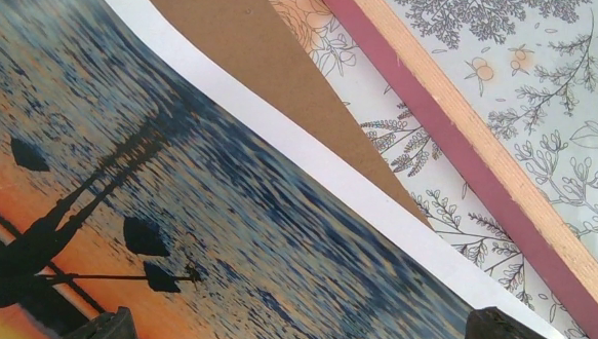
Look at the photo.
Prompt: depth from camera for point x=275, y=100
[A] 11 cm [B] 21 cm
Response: [B]

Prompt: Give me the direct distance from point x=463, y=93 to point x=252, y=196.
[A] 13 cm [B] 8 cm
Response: [A]

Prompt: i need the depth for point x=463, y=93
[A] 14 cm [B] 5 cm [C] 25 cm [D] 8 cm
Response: [C]

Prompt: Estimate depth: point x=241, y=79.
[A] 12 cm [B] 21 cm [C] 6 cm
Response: [B]

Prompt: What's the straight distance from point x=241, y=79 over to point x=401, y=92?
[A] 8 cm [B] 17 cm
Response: [A]

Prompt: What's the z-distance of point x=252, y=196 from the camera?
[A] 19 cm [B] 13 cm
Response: [A]

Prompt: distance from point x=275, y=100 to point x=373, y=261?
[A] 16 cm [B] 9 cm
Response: [B]

